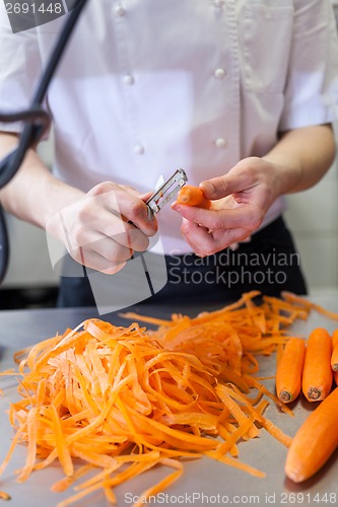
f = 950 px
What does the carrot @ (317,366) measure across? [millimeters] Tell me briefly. A grasp on the carrot @ (317,366) requires a jaw opening of about 29 mm.
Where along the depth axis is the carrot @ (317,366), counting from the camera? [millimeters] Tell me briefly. The estimated depth of the carrot @ (317,366) from the camera is 1044 mm.
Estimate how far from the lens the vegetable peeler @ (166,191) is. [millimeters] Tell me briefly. From the lens, the vegetable peeler @ (166,191) is about 941 mm away.
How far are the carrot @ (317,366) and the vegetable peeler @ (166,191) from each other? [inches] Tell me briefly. The distance of the carrot @ (317,366) from the vegetable peeler @ (166,191) is about 11 in.
